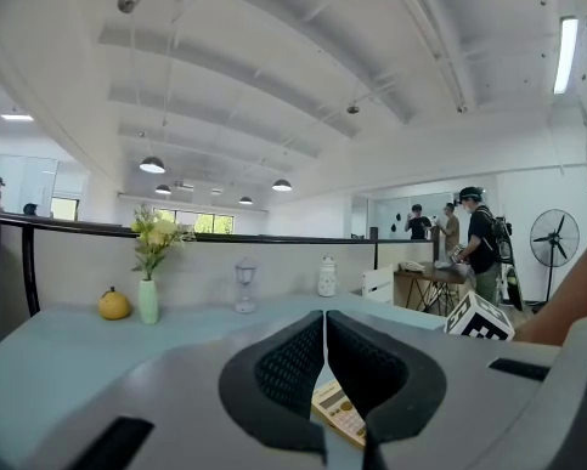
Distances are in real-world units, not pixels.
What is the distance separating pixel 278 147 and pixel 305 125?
3.372ft

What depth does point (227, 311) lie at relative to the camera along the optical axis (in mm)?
617

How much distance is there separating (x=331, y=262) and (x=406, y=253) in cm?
124.1

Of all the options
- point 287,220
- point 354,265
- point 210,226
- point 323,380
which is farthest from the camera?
point 287,220

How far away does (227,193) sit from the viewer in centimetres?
584.6

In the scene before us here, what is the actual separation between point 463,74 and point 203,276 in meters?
3.669

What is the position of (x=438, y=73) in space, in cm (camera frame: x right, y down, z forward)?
(195.6, -227.8, 151.8)

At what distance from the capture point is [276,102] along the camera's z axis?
3.280 metres

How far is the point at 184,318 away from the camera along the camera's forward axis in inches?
20.43

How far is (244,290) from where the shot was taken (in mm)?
646

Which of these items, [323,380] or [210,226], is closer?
[323,380]

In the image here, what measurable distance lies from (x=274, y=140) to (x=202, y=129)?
185.9 cm

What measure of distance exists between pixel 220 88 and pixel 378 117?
3.339 metres

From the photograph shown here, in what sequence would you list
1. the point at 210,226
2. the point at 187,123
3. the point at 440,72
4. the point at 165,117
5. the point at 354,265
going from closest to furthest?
the point at 354,265 < the point at 440,72 < the point at 165,117 < the point at 187,123 < the point at 210,226

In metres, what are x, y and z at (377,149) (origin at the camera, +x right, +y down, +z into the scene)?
(1.952, -2.022, 3.772)

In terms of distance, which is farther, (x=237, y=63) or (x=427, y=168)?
(x=427, y=168)

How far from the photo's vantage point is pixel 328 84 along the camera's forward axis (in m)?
2.675

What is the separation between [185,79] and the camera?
2557 millimetres

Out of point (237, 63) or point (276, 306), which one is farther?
point (237, 63)

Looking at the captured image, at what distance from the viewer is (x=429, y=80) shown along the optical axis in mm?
1888

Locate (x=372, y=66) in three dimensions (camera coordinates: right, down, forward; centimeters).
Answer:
(116.4, -267.9, 204.3)

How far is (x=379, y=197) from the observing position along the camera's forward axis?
206.22 inches

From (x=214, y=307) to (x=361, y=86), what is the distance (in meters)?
3.591
